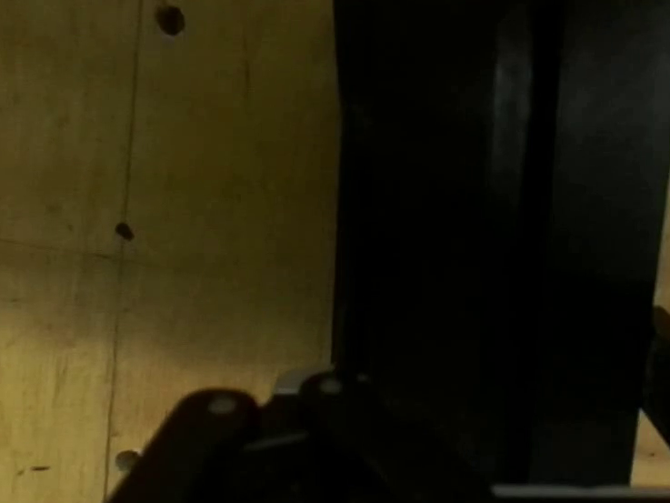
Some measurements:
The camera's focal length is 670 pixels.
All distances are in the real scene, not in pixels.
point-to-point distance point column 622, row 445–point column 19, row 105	201 mm
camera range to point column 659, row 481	247 mm
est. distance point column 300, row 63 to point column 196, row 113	37 mm
